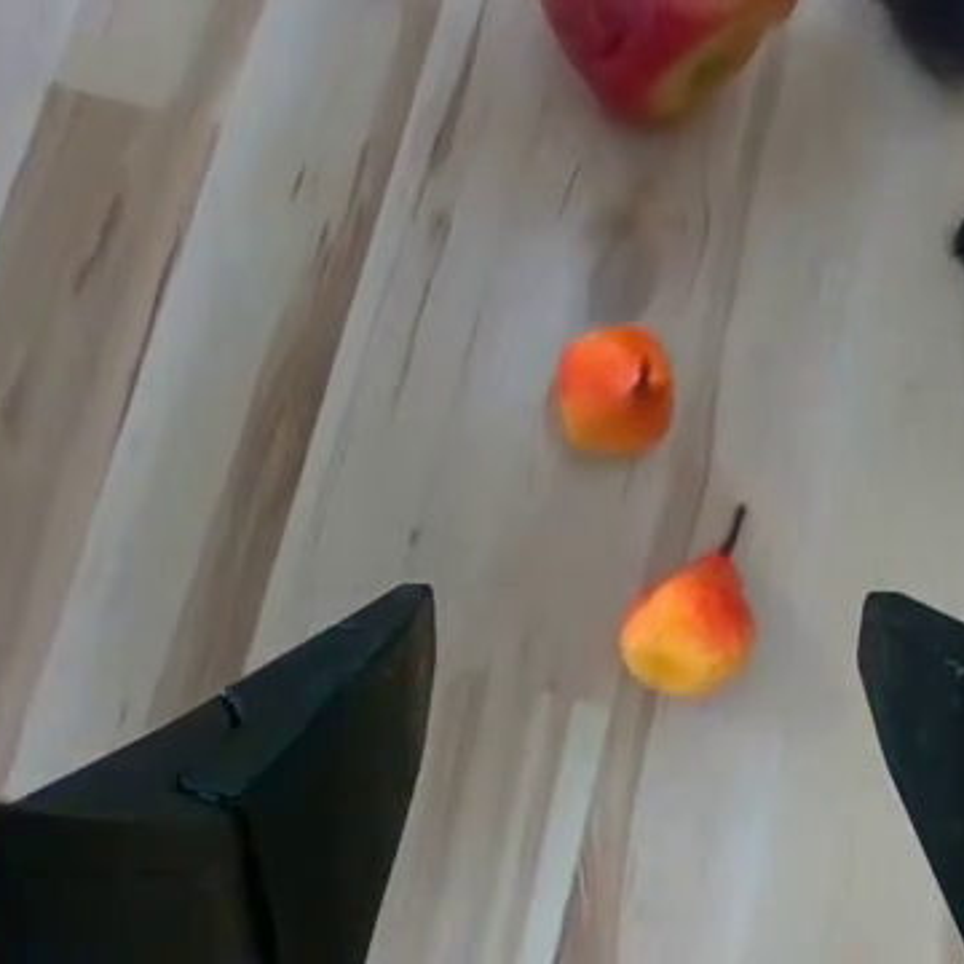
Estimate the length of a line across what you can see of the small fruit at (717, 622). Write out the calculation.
Actual size ≈ 2.5 cm
Edge pixels: (673, 574), (749, 656)
Apparent size = √((749 − 673)² + (656 − 574)²) = 112 px
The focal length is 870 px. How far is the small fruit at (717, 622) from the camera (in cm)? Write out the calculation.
Distance = focal length × actual size / apparent size = 870 × 2.5 / 112 = 19.4 cm
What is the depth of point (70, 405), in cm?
20.8
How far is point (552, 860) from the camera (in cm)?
20.8
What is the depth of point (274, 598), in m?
0.21
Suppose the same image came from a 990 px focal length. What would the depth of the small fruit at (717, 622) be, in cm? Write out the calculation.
Distance = focal length × actual size / apparent size = 990 × 2.5 / 112 = 22.1 cm
